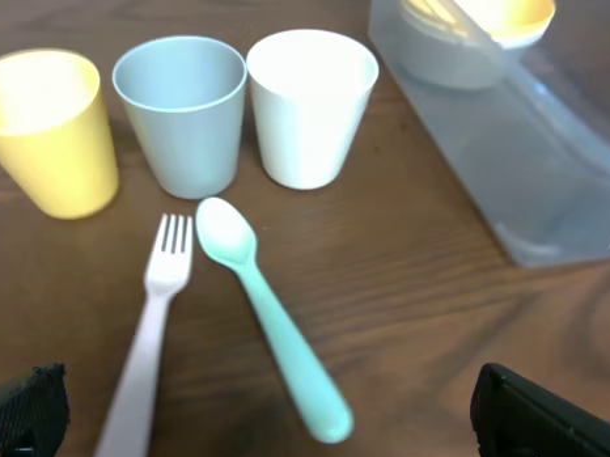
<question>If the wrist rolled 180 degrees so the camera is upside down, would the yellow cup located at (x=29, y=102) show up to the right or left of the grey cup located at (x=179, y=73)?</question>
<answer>right</answer>
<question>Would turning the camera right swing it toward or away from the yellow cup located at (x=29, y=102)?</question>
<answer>away from</answer>
